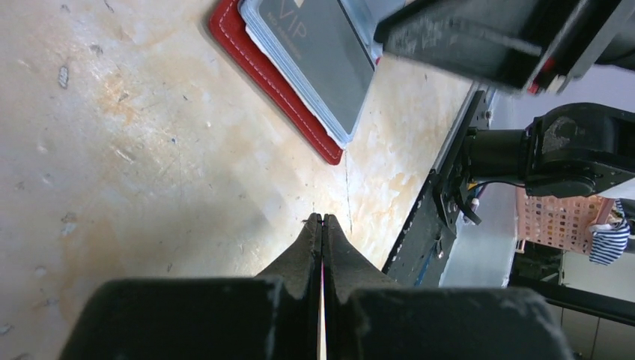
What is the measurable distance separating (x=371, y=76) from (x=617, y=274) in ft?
17.041

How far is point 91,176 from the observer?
10.0cm

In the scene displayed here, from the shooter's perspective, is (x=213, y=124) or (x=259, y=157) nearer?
(x=213, y=124)

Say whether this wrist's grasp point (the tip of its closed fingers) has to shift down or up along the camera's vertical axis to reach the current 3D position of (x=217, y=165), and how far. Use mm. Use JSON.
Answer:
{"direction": "up", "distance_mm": 25}

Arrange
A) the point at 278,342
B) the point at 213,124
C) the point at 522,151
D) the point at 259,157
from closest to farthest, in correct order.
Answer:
the point at 278,342, the point at 213,124, the point at 259,157, the point at 522,151

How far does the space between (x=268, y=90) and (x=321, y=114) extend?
33 mm

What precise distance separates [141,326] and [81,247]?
0.297 feet

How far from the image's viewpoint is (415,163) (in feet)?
0.978

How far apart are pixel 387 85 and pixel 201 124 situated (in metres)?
0.159

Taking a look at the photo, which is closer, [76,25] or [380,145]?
[76,25]

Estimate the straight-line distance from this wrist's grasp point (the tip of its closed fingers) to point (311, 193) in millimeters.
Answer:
39

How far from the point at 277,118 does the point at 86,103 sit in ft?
0.262

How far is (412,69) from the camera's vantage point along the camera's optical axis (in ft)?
0.906

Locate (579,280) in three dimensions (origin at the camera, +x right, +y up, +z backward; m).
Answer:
(3.267, -1.273, -4.073)

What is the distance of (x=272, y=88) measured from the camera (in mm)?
149

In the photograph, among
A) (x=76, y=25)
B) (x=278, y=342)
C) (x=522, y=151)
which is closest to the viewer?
(x=278, y=342)

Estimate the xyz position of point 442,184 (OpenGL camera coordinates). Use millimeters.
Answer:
(123, -5, -333)

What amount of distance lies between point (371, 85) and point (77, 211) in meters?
0.185

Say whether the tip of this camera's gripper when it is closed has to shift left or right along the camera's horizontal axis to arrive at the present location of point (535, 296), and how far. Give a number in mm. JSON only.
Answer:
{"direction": "right", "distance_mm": 22}

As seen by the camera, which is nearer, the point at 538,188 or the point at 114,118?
the point at 114,118

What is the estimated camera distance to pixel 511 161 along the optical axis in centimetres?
34.5

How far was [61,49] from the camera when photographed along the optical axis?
0.091 meters

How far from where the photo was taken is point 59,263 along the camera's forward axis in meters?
0.096

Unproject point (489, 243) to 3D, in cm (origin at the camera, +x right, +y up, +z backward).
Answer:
(29.4, -11.1, -56.7)

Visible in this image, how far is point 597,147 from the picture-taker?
11.32 inches

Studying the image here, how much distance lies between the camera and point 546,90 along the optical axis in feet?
0.563

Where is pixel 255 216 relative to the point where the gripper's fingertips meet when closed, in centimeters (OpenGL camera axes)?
(-3.2, 0.2, -0.5)
